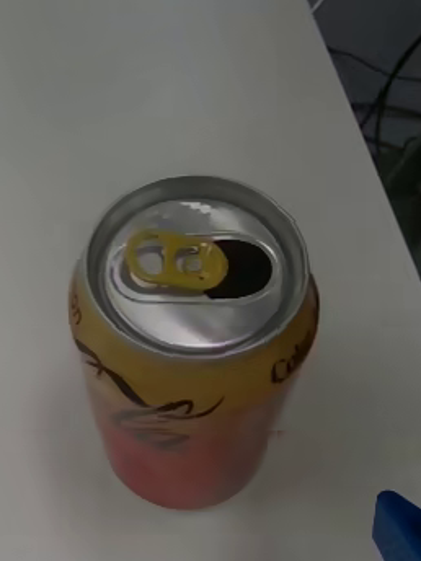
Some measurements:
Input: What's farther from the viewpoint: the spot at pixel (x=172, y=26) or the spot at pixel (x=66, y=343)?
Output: the spot at pixel (x=172, y=26)
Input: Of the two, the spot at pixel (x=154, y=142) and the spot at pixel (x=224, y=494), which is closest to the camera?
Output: the spot at pixel (x=224, y=494)
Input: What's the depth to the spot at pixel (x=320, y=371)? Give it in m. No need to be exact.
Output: about 0.28 meters
